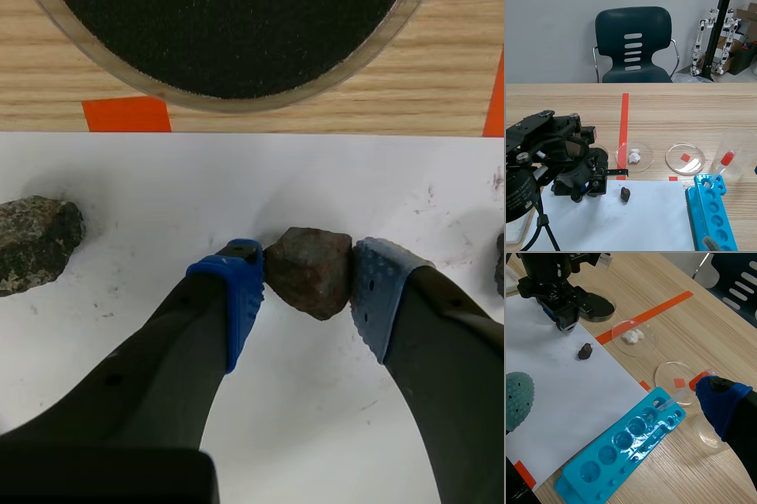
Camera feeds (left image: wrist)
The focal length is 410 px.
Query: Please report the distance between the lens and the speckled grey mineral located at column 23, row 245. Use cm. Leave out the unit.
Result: 9.7
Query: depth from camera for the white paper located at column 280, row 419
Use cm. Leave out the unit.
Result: 15.2
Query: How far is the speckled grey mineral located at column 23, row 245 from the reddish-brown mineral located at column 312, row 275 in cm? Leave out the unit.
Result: 7.5
